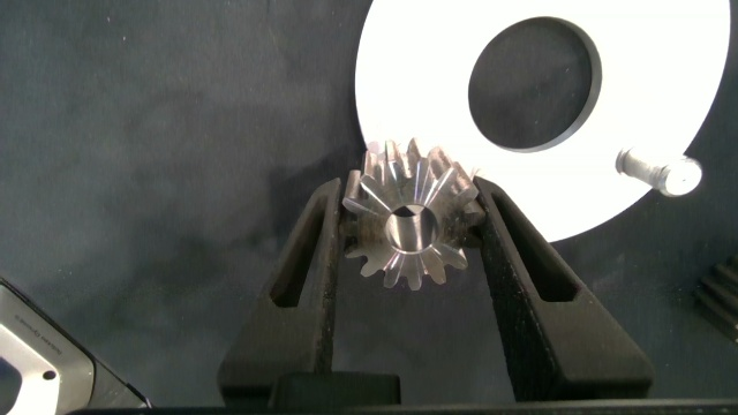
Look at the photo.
How much distance separates the camera from the carrier pin seen at x=657, y=171?
~13.3 centimetres
How wide do my fingers need to spread to hold the carrier pin seen at x=657, y=171?
~1.2 centimetres
